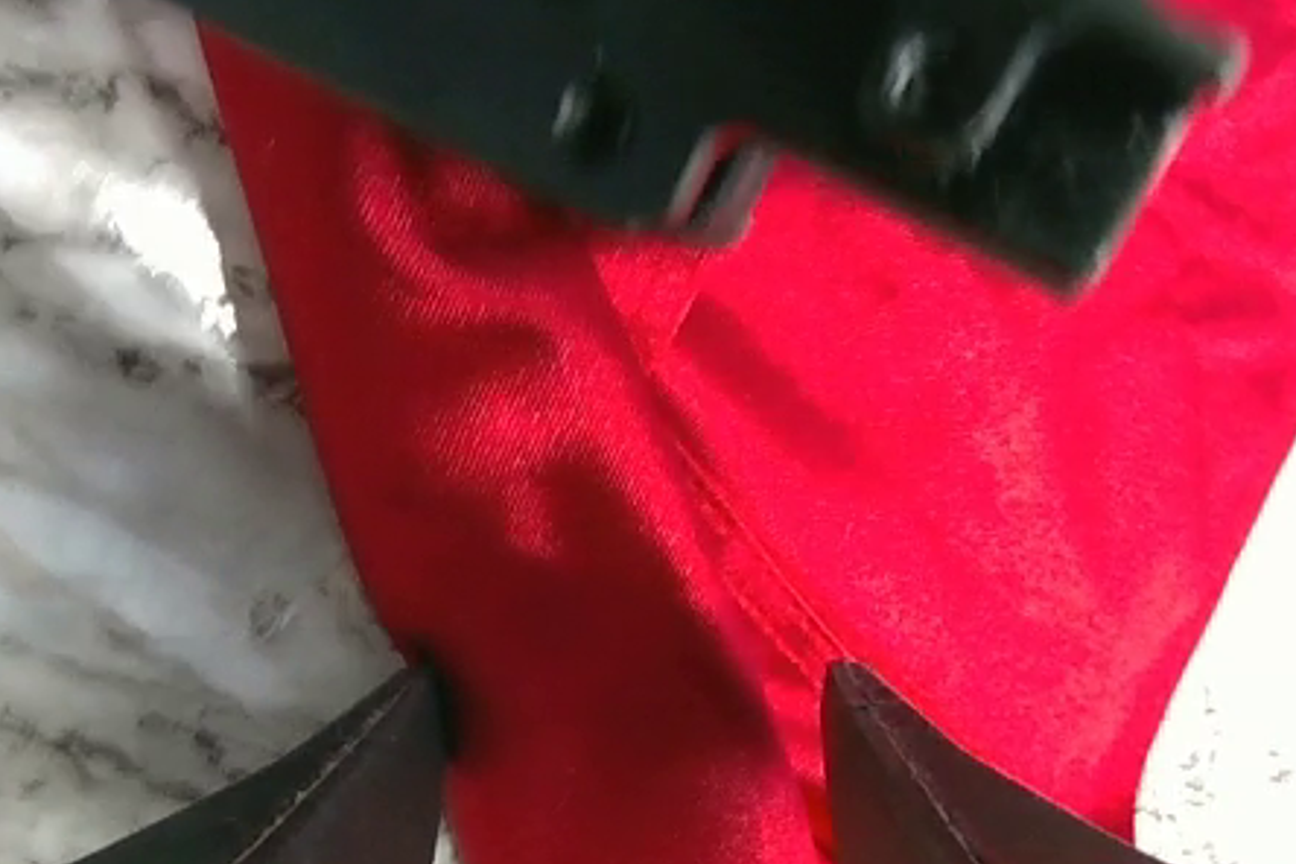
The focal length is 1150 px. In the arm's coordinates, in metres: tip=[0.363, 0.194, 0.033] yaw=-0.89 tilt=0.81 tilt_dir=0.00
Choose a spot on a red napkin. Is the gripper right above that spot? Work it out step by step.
Red napkin: at (652, 477)
Where the gripper would land: (628, 691)
Offset right in the picture ≈ 0.003 m
Offset up in the picture ≈ 0.028 m
Picture right, in the arm's axes = (cos(yaw), sin(yaw)) = (cos(-0.89), sin(-0.89)) = (0.629, -0.777)
Picture up, in the arm's axes = (-sin(yaw), cos(yaw)) = (0.777, 0.629)
Move = offset right * picture right + offset up * picture up = 0.003 * (0.629, -0.777) + 0.028 * (0.777, 0.629) = (0.024, 0.015) m
Goal = tip + move = (0.363, 0.194) + (0.024, 0.015) = (0.387, 0.209) m
Distance to move = sqrt(0.024^2 + 0.015^2) = 0.028 m
Lined up (within 0.02 m)? 0.028 >= 0.02, so no
